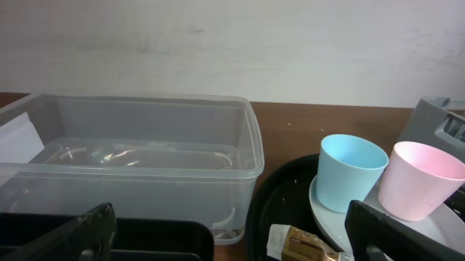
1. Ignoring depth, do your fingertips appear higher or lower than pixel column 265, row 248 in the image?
higher
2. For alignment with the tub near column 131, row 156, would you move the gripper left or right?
left
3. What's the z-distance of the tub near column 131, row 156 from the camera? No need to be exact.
39cm
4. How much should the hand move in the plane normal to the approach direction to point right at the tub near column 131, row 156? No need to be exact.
17cm left / 14cm down
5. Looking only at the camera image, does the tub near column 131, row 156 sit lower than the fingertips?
no
